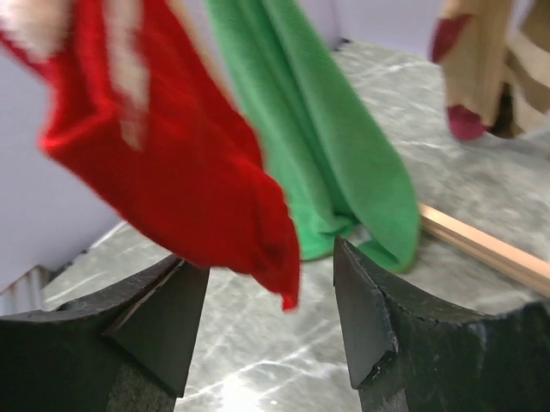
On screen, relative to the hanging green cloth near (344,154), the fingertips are lower.
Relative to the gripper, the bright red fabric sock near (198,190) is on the left.
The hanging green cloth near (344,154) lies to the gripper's right.
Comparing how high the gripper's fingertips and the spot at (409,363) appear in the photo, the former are higher.
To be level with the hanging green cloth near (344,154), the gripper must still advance 5.9 in.
